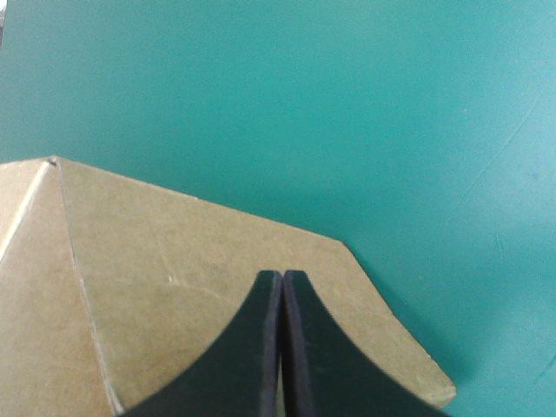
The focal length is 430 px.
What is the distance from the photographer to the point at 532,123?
0.212 meters

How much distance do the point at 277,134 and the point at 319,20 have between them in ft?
0.273

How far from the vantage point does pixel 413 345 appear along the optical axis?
0.238 meters

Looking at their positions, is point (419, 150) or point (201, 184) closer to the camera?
point (419, 150)

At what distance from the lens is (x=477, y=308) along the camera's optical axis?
0.225 metres

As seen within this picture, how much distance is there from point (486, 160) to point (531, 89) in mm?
39

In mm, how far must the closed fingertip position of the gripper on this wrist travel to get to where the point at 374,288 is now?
153

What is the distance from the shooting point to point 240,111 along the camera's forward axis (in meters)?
0.342

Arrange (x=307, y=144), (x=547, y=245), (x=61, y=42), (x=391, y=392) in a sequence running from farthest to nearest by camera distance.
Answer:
1. (x=61, y=42)
2. (x=307, y=144)
3. (x=547, y=245)
4. (x=391, y=392)

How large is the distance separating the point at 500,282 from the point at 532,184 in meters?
0.051

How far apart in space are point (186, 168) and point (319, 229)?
14.9 cm

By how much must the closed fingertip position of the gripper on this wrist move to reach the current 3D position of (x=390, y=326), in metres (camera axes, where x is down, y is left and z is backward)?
(0.044, -0.061, -0.115)

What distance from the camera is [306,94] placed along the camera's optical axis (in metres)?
0.302

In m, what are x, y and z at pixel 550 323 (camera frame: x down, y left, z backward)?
(0.064, -0.128, -0.204)

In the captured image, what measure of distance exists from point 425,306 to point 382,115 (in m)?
0.114

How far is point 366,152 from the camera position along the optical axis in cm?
27.0

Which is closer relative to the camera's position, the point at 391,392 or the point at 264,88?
the point at 391,392

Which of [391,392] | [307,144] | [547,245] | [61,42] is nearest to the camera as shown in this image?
[391,392]

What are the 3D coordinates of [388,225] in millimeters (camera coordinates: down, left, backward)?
(22, -67, -258)

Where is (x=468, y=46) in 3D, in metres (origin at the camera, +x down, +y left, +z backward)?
(-0.077, -0.103, -0.234)

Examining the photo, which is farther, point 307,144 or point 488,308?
point 307,144

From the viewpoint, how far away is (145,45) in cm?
43.0

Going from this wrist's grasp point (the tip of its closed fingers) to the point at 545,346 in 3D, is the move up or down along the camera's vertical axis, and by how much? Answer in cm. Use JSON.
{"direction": "down", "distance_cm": 4.2}

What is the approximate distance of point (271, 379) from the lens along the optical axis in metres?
0.070

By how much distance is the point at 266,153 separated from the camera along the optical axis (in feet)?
1.056

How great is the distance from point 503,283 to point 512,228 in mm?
28

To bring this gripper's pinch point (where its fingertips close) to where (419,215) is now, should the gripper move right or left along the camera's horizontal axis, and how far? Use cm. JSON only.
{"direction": "right", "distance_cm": 8.0}
